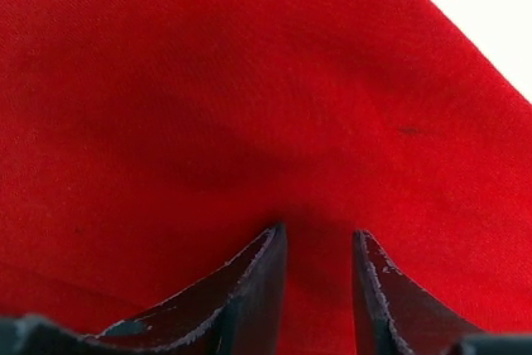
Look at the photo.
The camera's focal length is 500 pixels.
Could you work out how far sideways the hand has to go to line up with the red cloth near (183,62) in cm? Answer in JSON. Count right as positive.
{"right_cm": -3.3}
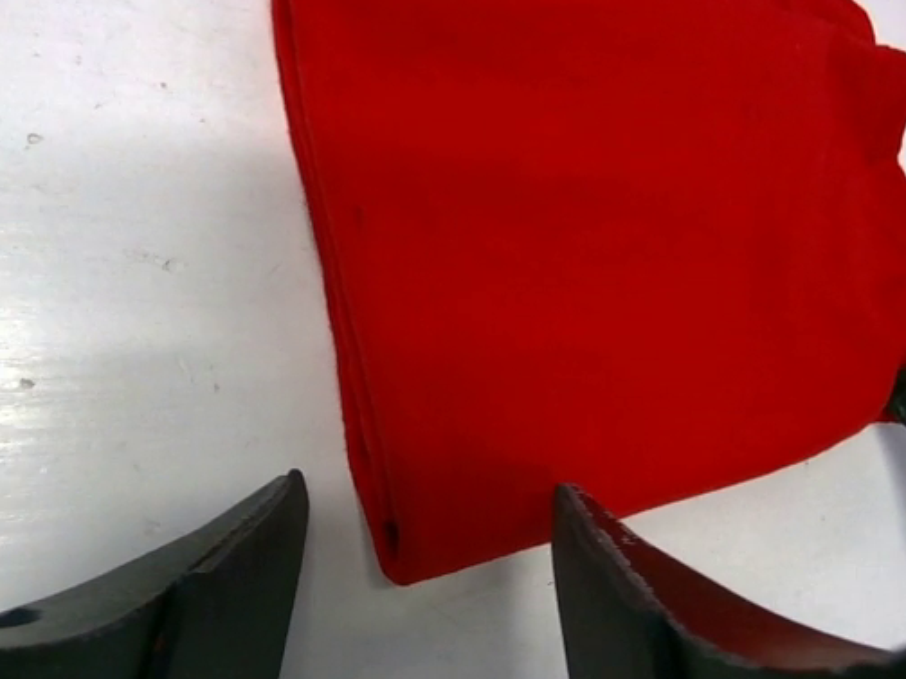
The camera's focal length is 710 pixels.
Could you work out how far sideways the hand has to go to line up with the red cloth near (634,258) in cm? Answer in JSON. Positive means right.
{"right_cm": 5.6}
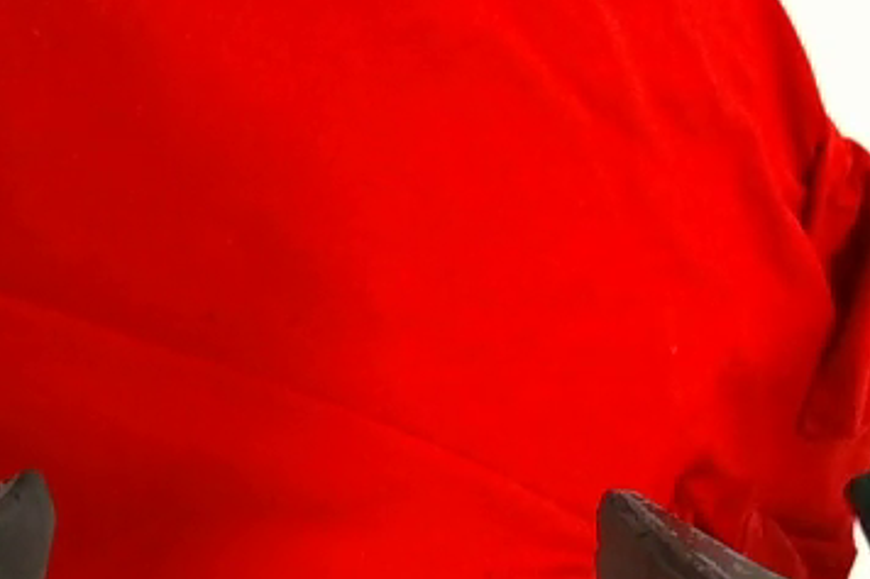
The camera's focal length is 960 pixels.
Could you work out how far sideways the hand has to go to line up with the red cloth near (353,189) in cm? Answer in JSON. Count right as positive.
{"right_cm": 0.3}
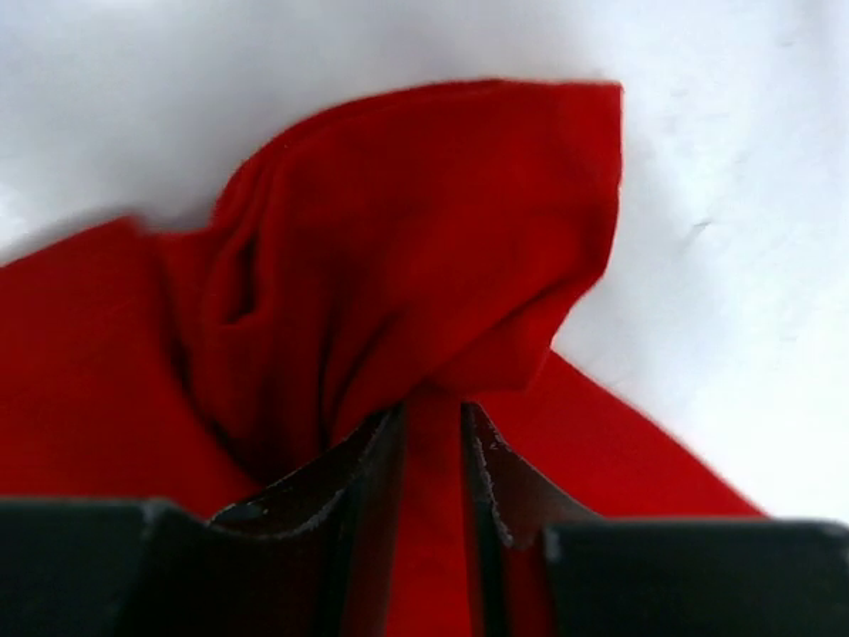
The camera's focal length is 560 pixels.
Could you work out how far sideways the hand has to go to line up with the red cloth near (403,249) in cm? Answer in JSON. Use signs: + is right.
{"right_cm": -0.6}
